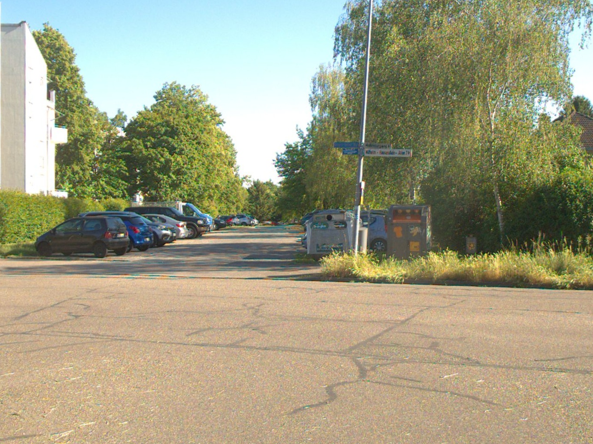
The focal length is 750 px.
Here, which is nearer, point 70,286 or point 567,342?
point 567,342

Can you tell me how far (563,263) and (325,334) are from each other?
10.8 m

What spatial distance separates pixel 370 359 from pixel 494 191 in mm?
17409

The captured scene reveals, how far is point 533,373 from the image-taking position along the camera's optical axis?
24.1ft

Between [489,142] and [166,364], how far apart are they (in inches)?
702

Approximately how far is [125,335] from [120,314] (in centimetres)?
251

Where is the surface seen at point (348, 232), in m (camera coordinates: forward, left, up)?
(23.47, -1.61, -0.33)

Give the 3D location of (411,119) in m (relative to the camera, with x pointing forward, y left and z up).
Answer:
(27.51, -4.25, 3.62)

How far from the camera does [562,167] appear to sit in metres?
25.3

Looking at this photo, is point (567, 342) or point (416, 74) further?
point (416, 74)

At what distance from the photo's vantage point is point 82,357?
8226 mm

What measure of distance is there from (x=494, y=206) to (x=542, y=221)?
6.97 feet

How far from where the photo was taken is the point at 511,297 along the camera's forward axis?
14.8m

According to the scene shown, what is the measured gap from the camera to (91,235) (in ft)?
92.2

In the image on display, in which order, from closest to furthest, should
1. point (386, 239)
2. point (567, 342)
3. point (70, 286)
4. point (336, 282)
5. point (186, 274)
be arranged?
point (567, 342), point (70, 286), point (336, 282), point (186, 274), point (386, 239)

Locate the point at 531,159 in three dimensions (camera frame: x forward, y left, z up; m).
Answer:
(22.72, -7.20, 1.83)

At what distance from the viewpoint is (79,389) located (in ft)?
22.2

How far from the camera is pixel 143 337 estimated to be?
9.76 meters

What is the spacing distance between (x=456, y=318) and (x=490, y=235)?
14432 millimetres

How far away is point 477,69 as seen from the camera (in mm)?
21859

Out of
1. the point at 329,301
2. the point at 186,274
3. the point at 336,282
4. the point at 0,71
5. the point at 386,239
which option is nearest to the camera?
the point at 329,301

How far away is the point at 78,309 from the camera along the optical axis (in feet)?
42.5

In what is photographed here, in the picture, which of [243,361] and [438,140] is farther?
[438,140]
